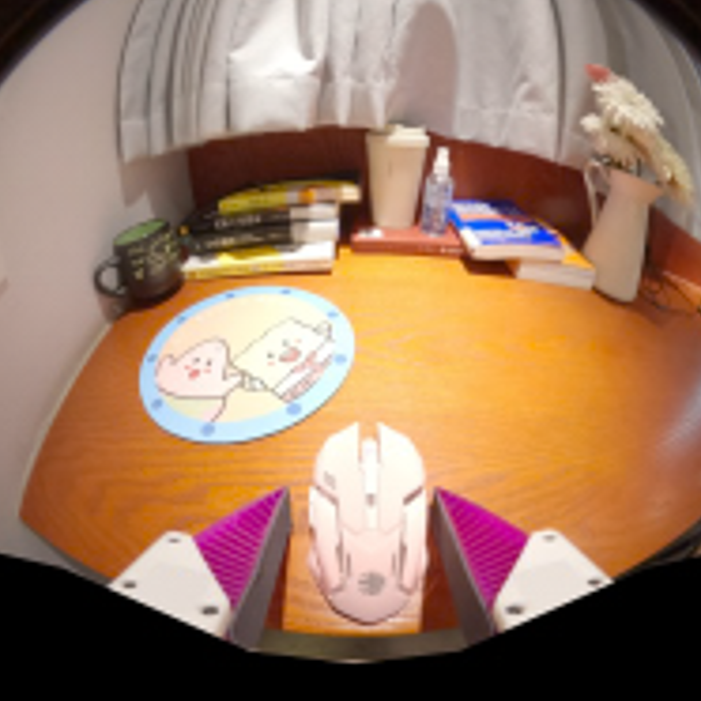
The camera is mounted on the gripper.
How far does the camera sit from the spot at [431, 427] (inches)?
About 10in.
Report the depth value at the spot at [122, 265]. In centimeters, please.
Around 33cm.
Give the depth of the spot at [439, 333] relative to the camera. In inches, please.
Roughly 13in from the viewpoint.
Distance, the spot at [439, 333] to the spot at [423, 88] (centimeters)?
Roughly 36cm.
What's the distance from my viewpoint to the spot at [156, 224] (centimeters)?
Roughly 35cm from the viewpoint.
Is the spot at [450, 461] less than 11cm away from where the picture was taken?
No.
